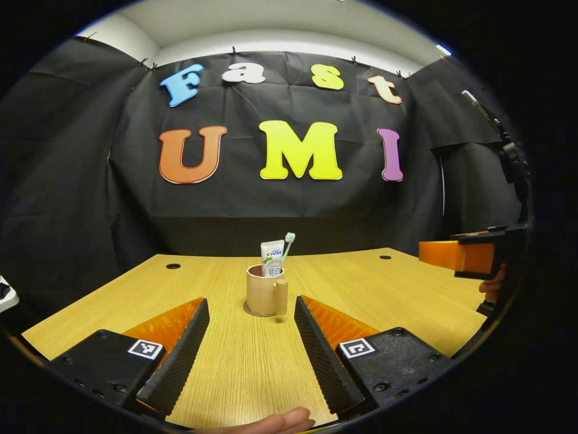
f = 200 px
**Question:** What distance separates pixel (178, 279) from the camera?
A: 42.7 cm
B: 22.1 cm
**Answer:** A

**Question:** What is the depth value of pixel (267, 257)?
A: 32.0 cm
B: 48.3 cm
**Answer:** A

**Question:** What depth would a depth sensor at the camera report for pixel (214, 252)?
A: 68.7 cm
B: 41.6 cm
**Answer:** A

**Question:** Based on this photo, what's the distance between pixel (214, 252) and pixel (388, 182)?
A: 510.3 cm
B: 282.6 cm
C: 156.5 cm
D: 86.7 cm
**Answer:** D

